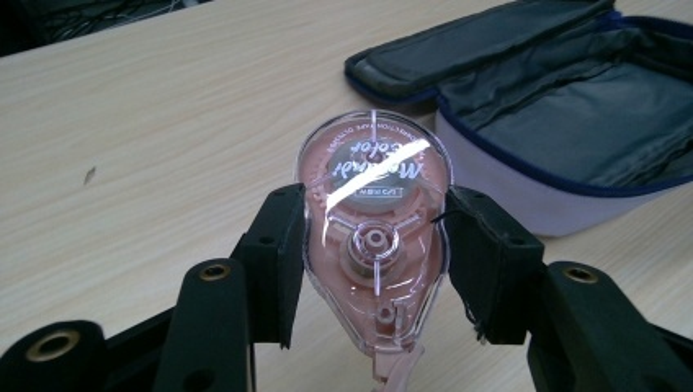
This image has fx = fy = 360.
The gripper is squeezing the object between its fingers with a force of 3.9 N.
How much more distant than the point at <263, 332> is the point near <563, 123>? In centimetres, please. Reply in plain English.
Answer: Seen from the camera, the point near <563, 123> lies further off than the point at <263, 332> by about 17.9 cm.
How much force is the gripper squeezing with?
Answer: 3.9 N
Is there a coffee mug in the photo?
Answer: No, there isn't.
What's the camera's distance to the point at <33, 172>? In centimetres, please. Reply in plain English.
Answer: In camera coordinates, the point at <33, 172> has a depth of 25.6 cm.
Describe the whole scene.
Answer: A black two-fingered gripper is holding a pink correction tape dispenser with a clear cover above a light wood-grain table. Behind it on the right, an open pouch with a pale outside and a dark lining sits on the table. Some cables can be seen in the dark area at the top left.
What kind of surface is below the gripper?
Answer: A light wood-grain tabletop.
